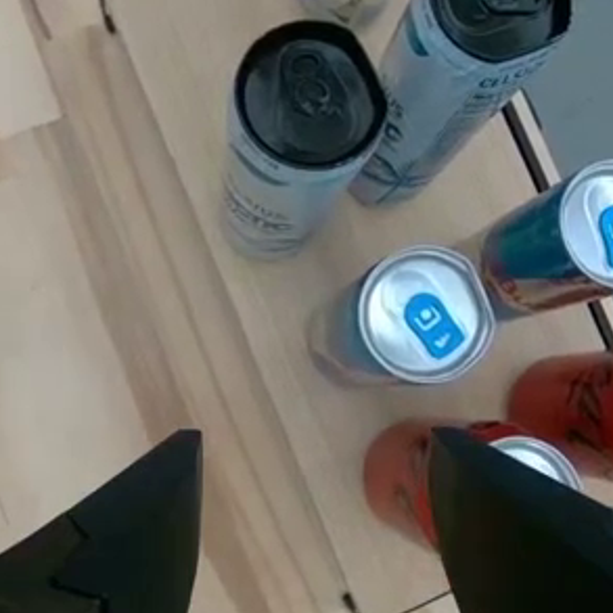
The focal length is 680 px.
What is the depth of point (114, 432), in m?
0.41
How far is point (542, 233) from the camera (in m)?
0.28
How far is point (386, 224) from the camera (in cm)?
39.7
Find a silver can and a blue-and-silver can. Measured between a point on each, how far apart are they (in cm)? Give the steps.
Silver can: pixel (404, 329), depth ≈ 25.5 cm
Blue-and-silver can: pixel (586, 241), depth ≈ 26.7 cm
Offset in the image plane ≈ 8.3 cm
Depth offset = 26.7 - 25.5 = 1.2 cm
Distance = √(offset in the image plane² + depth offset²) = √(8.3² + 1.2²) = 8.4 cm
